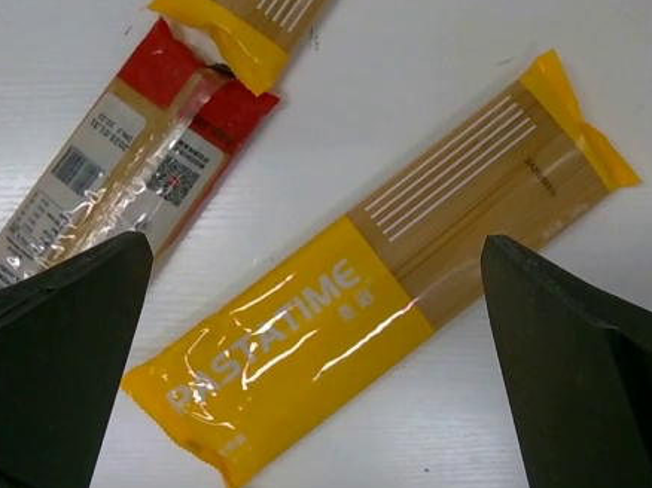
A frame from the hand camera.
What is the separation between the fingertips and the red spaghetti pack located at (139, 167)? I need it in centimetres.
21.9cm
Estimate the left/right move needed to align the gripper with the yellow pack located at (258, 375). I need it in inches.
1.5in left
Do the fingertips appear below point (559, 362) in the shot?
no
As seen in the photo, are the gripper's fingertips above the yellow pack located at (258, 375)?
yes
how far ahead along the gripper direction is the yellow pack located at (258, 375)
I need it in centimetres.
4.2cm
